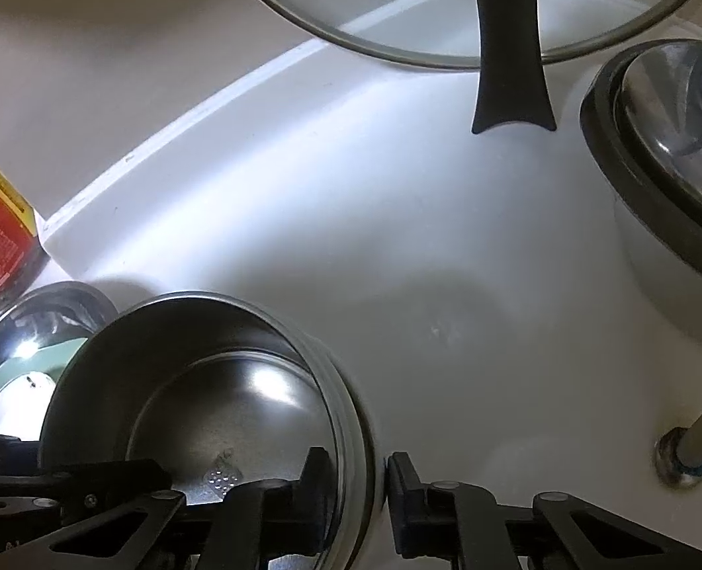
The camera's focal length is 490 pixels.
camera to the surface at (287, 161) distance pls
about 0.369 metres
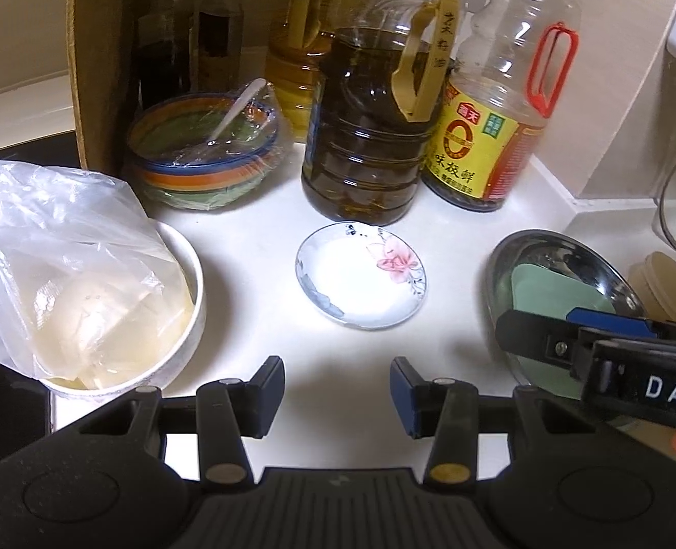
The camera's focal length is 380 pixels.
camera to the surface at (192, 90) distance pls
about 0.389 metres
